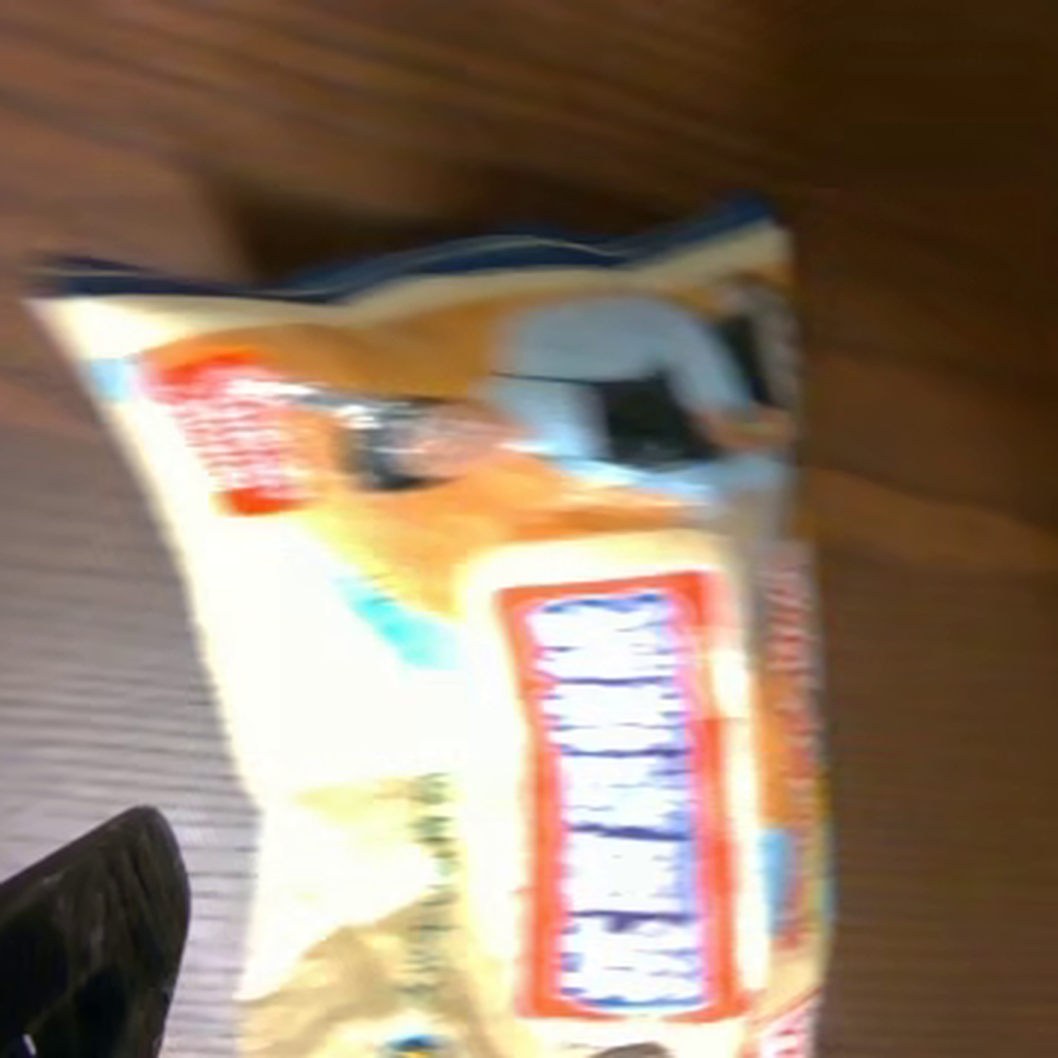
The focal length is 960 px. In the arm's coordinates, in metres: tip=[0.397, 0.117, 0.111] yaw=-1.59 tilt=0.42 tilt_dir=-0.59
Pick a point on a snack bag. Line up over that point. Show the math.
Snack bag: at (456, 436)
Going straight down, the gripper lands at: (544, 685)
Offset right in the picture: about -0.015 m
Offset up in the picture: about 0.045 m
Picture right, in the arm's axes = (cos(yaw), sin(yaw)) = (cos(-1.59), sin(-1.59)) = (-0.019, -1.000)
Picture up, in the arm's axes = (-sin(yaw), cos(yaw)) = (1.000, -0.019)
Move = offset right * picture right + offset up * picture up = -0.015 * (-0.019, -1.000) + 0.045 * (1.000, -0.019) = (0.045, 0.014) m
Goal = tip + move = (0.397, 0.117) + (0.045, 0.014) = (0.442, 0.131) m
Distance to move = sqrt(0.045^2 + 0.014^2) = 0.047 m
Already lined up (within 0.02 m)? 0.047 >= 0.02, so no
